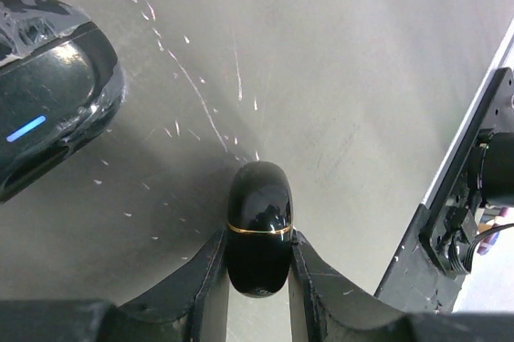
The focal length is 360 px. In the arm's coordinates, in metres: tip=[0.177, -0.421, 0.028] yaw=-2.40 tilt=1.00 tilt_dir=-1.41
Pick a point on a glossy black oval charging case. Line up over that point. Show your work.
Glossy black oval charging case: at (42, 80)
Where the gripper would land: (238, 235)
Gap right in the picture ≈ -0.078 m
Gap up in the picture ≈ 0.052 m
Picture right, in the arm's axes = (cos(yaw), sin(yaw)) = (cos(-2.40), sin(-2.40)) = (-0.737, -0.675)
Picture up, in the arm's axes = (-sin(yaw), cos(yaw)) = (0.675, -0.737)
Move = gap right × picture right + gap up × picture up = -0.078 × (-0.737, -0.675) + 0.052 × (0.675, -0.737) = (0.093, 0.014) m
Target = tip + move = (0.177, -0.421) + (0.093, 0.014) = (0.270, -0.407) m
Length of the move = √(0.093² + 0.014²) = 0.094 m
Lined up already (within 0.02 m)? 0.094 ≥ 0.02, so no
